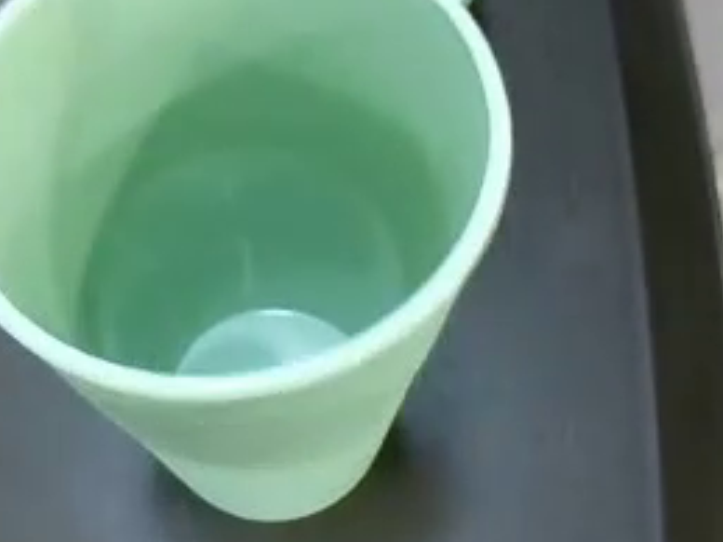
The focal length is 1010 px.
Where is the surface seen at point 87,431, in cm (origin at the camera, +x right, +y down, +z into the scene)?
(-8.1, 4.8, 29.2)

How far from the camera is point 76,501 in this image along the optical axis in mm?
283

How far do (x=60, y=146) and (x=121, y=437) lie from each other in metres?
0.129

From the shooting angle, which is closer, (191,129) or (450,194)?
(450,194)

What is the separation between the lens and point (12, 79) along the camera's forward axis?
163 millimetres

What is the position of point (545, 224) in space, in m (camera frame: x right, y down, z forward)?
(0.059, -0.015, 0.321)

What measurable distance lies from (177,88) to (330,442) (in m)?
0.078

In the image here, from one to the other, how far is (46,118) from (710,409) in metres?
0.198

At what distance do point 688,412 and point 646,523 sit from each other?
3.5 cm

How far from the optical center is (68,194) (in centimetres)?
19.6

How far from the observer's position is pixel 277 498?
0.235 m

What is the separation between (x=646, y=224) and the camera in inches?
12.47

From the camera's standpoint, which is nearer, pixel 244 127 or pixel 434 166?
pixel 434 166

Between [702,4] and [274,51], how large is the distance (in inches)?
9.05

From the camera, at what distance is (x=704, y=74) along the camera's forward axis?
34.8 centimetres

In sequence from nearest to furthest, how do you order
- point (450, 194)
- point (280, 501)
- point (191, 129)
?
point (450, 194), point (191, 129), point (280, 501)

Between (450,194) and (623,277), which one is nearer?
(450,194)

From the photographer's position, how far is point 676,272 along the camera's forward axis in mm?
302

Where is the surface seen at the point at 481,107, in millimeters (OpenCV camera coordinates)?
(18, -25, 153)

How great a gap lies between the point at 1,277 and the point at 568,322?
0.195m

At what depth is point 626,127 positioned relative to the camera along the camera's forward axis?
0.334 meters

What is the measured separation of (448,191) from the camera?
179 millimetres

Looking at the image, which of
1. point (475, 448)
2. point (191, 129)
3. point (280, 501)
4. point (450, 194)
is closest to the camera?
point (450, 194)
